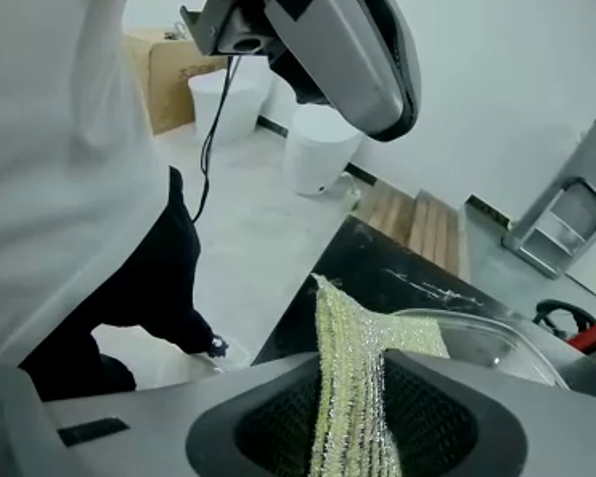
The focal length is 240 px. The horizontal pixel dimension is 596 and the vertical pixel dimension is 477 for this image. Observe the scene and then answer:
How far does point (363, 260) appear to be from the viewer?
0.184 meters

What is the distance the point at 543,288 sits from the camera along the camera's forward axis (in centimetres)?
114.0

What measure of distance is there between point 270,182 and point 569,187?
6.507ft

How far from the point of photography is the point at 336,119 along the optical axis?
1459 mm

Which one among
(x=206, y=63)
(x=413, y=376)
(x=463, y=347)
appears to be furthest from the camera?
(x=206, y=63)

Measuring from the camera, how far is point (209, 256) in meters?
1.232

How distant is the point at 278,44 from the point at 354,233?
15.1 cm

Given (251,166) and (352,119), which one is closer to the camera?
(352,119)

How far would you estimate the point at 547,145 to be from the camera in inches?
38.82

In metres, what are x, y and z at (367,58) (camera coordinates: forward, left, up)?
(0.071, -0.021, 0.064)

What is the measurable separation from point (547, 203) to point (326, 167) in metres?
1.467

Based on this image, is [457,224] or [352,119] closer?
[352,119]

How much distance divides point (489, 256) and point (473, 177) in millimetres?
601

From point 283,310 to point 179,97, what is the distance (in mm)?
1692

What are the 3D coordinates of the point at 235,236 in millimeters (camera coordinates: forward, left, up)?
(1322, 333, 8)

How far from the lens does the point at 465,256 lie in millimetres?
1232

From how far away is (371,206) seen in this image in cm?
155.9

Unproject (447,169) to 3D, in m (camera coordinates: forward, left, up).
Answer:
(1.496, -1.069, 0.514)

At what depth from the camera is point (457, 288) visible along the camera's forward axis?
0.186m

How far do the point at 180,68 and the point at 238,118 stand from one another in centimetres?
55.5

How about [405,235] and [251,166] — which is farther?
[251,166]

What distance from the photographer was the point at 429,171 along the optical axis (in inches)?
62.18

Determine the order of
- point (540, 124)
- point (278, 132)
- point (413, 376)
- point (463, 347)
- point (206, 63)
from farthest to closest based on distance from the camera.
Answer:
point (278, 132) > point (206, 63) > point (540, 124) > point (463, 347) > point (413, 376)
